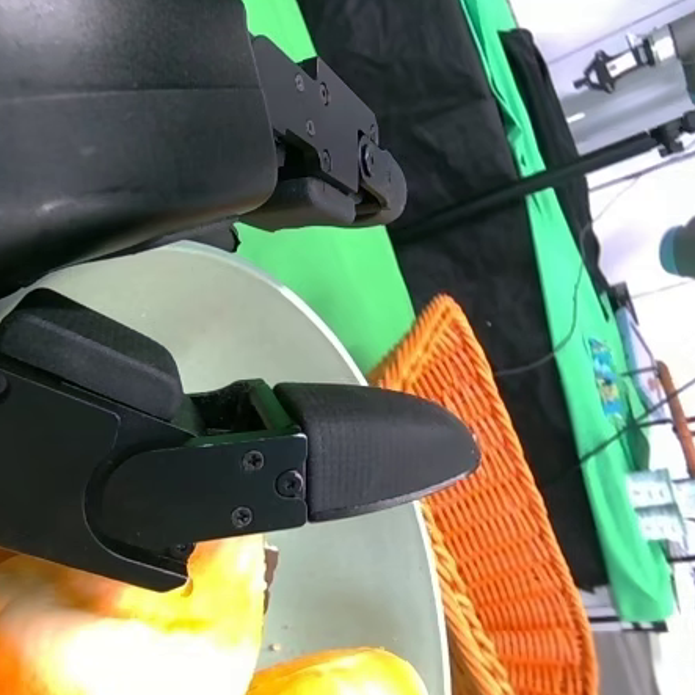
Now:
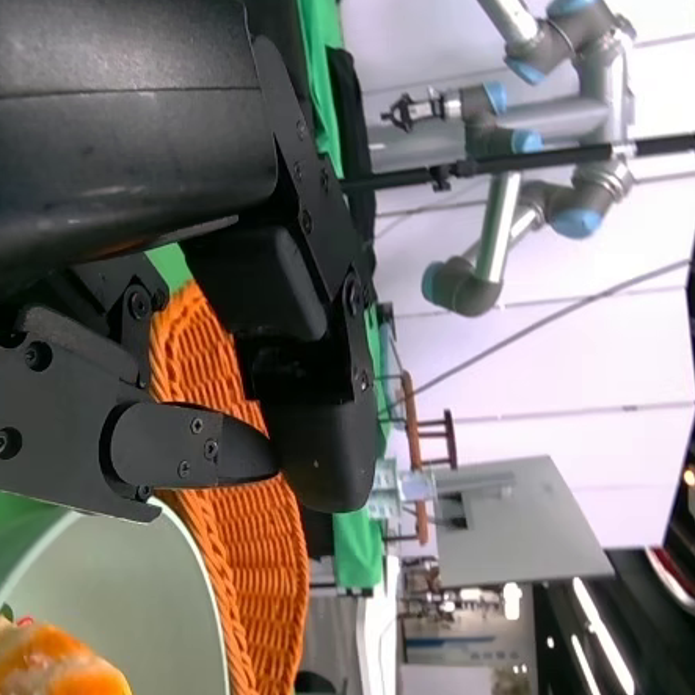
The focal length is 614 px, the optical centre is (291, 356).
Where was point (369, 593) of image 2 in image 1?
[662, 627]
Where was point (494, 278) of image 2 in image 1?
out of view
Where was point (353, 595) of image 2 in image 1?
[643, 630]
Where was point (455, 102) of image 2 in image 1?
[665, 41]
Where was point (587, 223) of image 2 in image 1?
out of view
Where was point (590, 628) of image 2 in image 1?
out of view
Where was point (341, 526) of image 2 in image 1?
[612, 551]
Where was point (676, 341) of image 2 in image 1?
out of view
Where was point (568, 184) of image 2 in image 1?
out of view
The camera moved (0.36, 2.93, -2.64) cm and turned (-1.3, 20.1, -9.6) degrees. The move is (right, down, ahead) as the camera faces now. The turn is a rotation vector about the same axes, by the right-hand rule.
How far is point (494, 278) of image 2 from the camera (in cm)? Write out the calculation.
In image 1: out of view, so can't triangulate
Estimated depth ~ 144.4 cm
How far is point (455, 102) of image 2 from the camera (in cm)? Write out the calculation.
In image 1: (665, 41)
Lens distortion: too large to triangulate
Estimated depth ~ 132.3 cm
